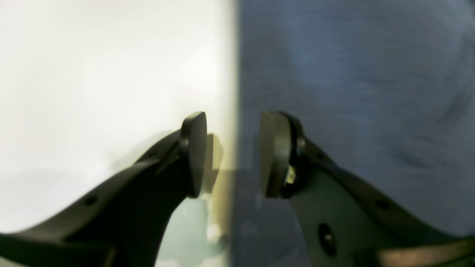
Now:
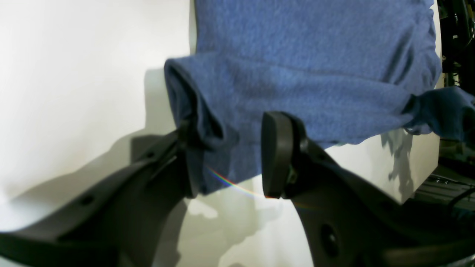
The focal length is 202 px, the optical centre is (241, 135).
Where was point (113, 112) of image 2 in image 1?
[159, 38]
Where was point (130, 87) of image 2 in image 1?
[175, 21]
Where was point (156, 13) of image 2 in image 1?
out of view
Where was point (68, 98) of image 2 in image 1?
[130, 22]
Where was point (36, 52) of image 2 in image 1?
out of view
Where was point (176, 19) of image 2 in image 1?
out of view
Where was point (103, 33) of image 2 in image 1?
out of view
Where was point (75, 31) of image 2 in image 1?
out of view
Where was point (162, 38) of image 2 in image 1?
out of view
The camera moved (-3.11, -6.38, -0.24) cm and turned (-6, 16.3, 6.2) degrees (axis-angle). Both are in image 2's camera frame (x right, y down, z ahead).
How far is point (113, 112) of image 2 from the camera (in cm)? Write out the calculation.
In image 1: (159, 38)
Lens distortion: small
Without the rotation = (159, 38) rotated by (6, -16.3, -6.2) degrees = (57, 3)
Shift in y = 3 − 112 = -109 px
Pixels from centre = 3 − 135 = -132 px
Depth = (focal length × move down − pixels from centre × move ahead) ÷ shift = (202 × (-6.38) − (-132) × (-0.24)) ÷ (-109) = (-1288.76 − 31.68) ÷ (-109) = -1320.44 ÷ (-109) = 12.1 cm
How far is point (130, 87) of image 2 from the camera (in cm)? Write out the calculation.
In image 1: (175, 21)
Lens distortion: small
Without the rotation = (175, 21) rotated by (6, -16.3, -6.2) degrees = (77, -18)
Shift in y = -18 − 87 = -105 px
Pixels from centre = -18 − 135 = -153 px
Depth = (focal length × move down − pixels from centre × move ahead) ÷ shift = (202 × (-6.38) − (-153) × (-0.24)) ÷ (-105) = (-1288.76 − 36.72) ÷ (-105) = -1325.48 ÷ (-105) = 12.6 cm
